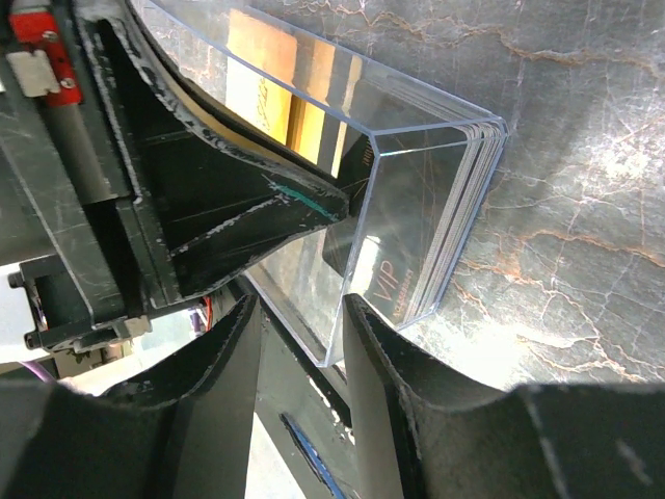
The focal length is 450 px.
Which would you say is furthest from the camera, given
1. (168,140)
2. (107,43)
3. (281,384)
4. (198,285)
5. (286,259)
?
(281,384)

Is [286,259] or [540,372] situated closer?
[540,372]

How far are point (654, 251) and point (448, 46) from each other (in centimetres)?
9.6

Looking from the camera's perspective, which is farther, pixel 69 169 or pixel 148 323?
pixel 148 323

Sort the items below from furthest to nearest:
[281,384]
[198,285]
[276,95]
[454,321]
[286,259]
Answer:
1. [281,384]
2. [286,259]
3. [276,95]
4. [454,321]
5. [198,285]

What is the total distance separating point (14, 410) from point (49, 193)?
3.56 inches

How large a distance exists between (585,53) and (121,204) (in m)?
0.140

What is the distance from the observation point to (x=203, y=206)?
0.499 feet

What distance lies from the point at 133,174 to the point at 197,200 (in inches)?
1.30

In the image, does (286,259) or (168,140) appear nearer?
(168,140)

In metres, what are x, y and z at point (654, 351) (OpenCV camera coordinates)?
(0.095, 0.030, 0.137)

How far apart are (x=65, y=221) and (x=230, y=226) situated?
60mm

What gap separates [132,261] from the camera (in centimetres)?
13.9

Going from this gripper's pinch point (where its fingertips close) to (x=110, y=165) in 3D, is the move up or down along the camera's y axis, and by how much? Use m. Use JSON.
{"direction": "up", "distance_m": 0.039}

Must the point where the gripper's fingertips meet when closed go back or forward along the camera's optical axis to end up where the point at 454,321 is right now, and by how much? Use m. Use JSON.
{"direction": "forward", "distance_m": 0.048}

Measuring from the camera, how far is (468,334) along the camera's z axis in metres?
0.192

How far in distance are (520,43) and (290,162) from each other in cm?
8.5

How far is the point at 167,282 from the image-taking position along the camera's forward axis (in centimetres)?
14.8

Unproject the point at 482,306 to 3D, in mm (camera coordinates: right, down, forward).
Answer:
(60, 23, 183)

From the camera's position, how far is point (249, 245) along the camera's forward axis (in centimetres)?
17.2

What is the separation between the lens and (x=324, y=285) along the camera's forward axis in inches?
10.73

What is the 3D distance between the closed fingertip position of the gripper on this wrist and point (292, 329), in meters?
0.179

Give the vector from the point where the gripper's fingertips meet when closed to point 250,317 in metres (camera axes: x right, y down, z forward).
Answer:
(-0.011, 0.000, -0.032)

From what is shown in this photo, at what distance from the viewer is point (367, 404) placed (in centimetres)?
9.0

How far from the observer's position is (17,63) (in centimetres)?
8.6

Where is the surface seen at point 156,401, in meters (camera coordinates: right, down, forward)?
(-0.025, 0.022, 0.062)

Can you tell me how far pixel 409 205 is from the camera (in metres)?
0.169
